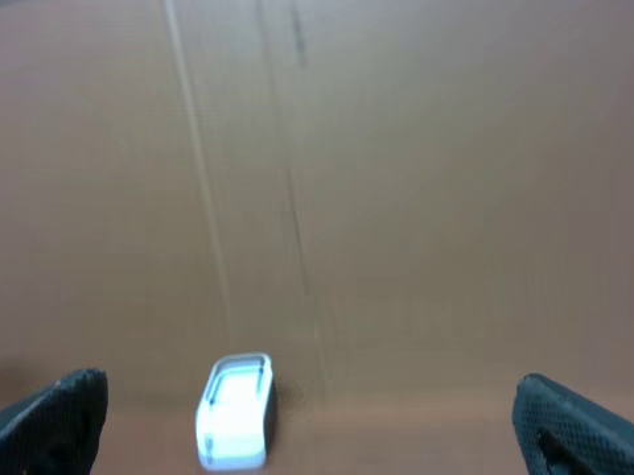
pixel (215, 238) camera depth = 66.9 cm
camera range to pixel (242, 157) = 63.8 cm
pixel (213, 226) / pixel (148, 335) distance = 23.2 cm
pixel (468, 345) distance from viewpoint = 60.3 cm
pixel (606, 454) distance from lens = 6.6 cm
